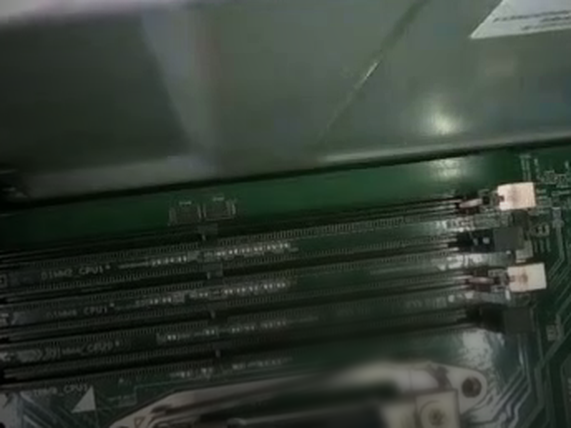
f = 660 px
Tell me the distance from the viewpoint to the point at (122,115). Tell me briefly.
111 mm from the camera.

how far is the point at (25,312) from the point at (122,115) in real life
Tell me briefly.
Just about 81 mm.

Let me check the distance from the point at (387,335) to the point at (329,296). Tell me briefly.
My estimate is 19 mm.

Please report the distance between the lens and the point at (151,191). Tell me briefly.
Somewhere near 175 mm.

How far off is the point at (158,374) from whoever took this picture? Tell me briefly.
I'd say 171 mm.

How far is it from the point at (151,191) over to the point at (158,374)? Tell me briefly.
About 48 mm, straight-line.

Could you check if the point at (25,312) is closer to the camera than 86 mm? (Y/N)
N

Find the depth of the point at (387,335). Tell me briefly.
I'd say 175 mm.

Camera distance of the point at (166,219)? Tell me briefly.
Roughly 174 mm.

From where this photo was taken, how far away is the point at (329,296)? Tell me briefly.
Approximately 175 mm.

